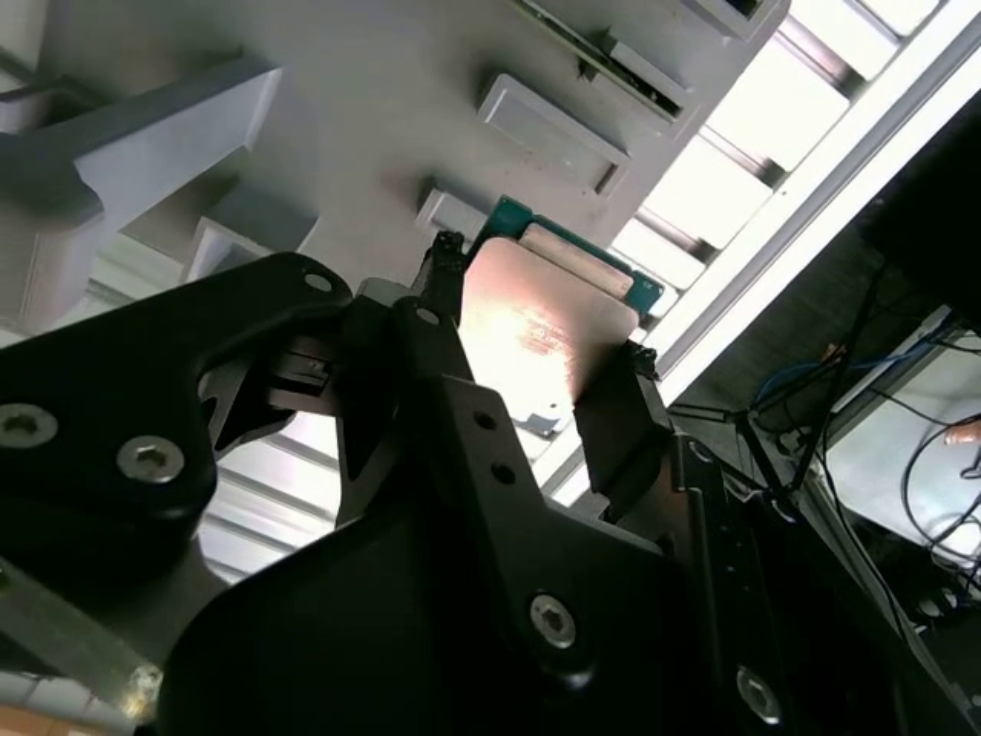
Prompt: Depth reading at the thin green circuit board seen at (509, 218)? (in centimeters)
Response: approx. 13.2cm

